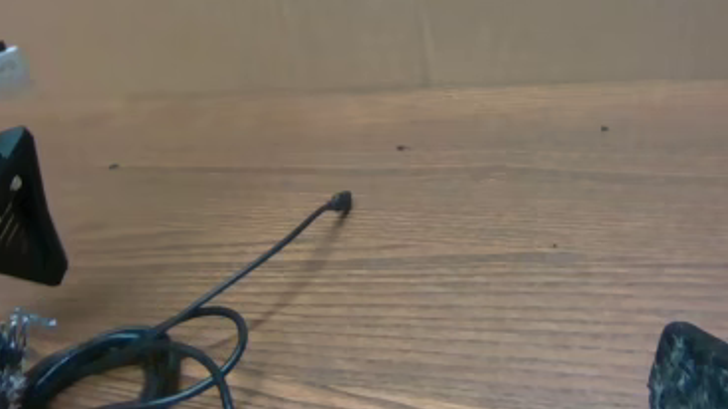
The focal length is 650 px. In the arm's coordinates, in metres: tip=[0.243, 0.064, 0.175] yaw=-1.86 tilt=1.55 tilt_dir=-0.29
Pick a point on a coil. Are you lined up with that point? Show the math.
Coil: at (139, 368)
Spot straight below the gripper: below the picture
Error right in the picture ≈ -0.149 m
Error up in the picture ≈ 0.196 m
Picture right, in the arm's axes = (cos(yaw), sin(yaw)) = (cos(-1.86), sin(-1.86)) = (-0.285, -0.958)
Picture up, in the arm's axes = (-sin(yaw), cos(yaw)) = (0.958, -0.285)
Move = error right × picture right + error up × picture up = -0.149 × (-0.285, -0.958) + 0.196 × (0.958, -0.285) = (0.230, 0.087) m
Target = tip + move = (0.243, 0.064) + (0.230, 0.087) = (0.473, 0.151) m
Length of the move = √(0.230² + 0.087²) = 0.246 m
Lined up (within 0.02 m)? 0.246 ≥ 0.02, so no
